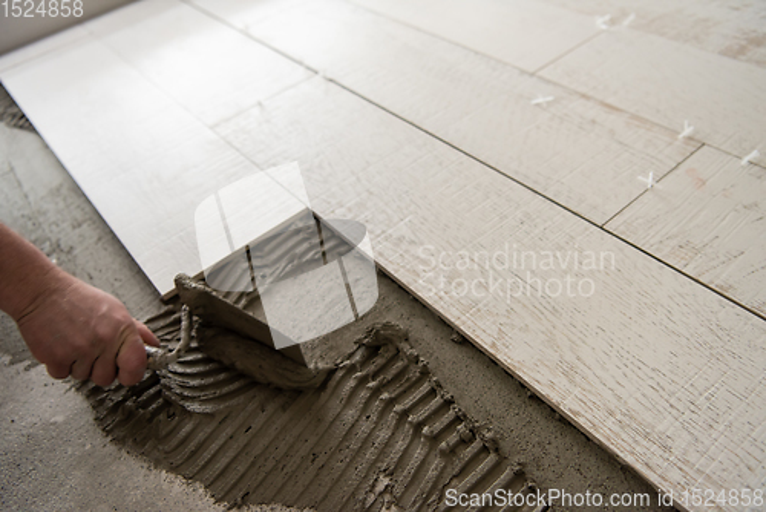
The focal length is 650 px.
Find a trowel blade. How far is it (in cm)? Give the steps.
Position in the image: (229, 316)
Edges: (175, 282), (307, 365)
Size in pixels = √((307 - 175)² + (365 - 282)²) = 156 px
Actual size ≈ 22.4 cm
Depth = focal length × actual size / size in pixels = 650 × 22.4 / 156 = 93.3 cm
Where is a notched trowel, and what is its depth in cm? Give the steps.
Position in the image: (236, 341)
Edges: (183, 315), (322, 382)
Size in pixels = √((322 - 183)² + (382 - 315)²) = 154 px
Actual size ≈ 22.6 cm
Depth = focal length × actual size / size in pixels = 650 × 22.6 / 154 = 95.4 cm
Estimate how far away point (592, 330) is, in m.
0.94
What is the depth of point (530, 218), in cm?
110.2
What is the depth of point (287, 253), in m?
1.12
